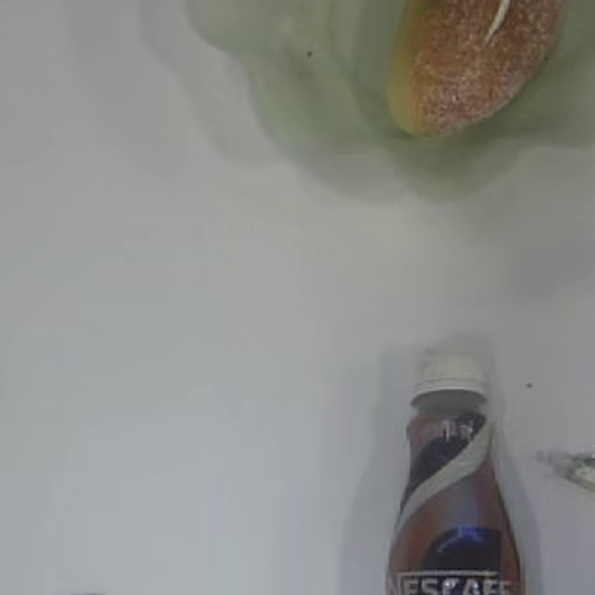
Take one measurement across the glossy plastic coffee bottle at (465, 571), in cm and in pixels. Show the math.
Physical size ≈ 5.4 cm
Edge pixels: (387, 573), (520, 571)
Size in the image = √((520 − 387)² + (573 − 571)²) = 133 px
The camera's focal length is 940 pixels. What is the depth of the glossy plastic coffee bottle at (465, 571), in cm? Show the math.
Distance from the camera = focal length × physical size / size in the image = 940 × 5.4 / 133 = 38.2 cm
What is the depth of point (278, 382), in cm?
44.5
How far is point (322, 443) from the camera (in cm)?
44.0
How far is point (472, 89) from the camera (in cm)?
42.2
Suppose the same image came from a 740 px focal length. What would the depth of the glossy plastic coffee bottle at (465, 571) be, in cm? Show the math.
Distance from the camera = focal length × physical size / size in the image = 740 × 5.4 / 133 = 30.0 cm
